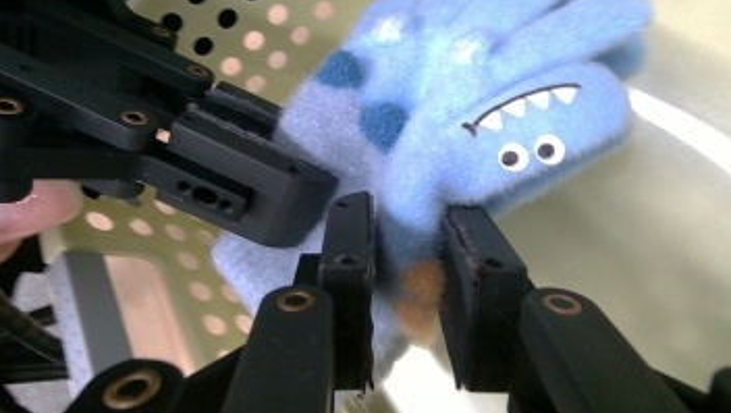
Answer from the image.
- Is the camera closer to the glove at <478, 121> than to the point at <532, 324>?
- No.
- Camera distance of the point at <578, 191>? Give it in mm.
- The point at <578, 191> sits 154mm from the camera.
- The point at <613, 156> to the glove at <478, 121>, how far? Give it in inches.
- Between the point at <613, 156> and the glove at <478, 121>, the distance is 3.5in.
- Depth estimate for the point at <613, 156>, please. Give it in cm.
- The range from the camera to the point at <613, 156> is 15.2cm.
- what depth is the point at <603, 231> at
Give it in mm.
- The depth of the point at <603, 231> is 148mm.
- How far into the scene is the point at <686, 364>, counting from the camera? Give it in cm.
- The z-distance from the camera to the point at <686, 364> is 13.0cm.
